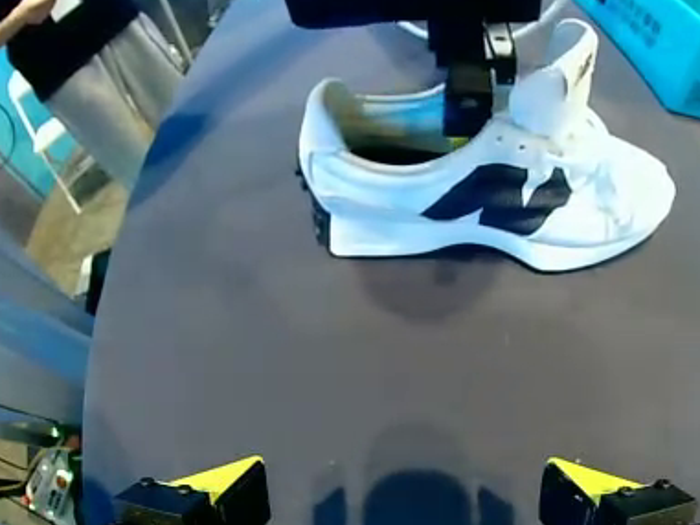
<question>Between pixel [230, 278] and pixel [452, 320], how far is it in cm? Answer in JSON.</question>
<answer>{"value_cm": 17.8}</answer>
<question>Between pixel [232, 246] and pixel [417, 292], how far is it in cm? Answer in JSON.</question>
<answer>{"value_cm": 16.2}</answer>
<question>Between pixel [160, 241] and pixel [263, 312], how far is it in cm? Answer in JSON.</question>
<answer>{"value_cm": 14.7}</answer>
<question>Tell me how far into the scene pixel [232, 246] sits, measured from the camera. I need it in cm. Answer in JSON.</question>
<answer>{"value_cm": 32.3}</answer>
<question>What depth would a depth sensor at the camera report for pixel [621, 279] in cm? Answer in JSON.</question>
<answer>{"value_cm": 24.8}</answer>
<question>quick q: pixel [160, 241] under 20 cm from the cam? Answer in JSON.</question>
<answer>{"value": false}</answer>
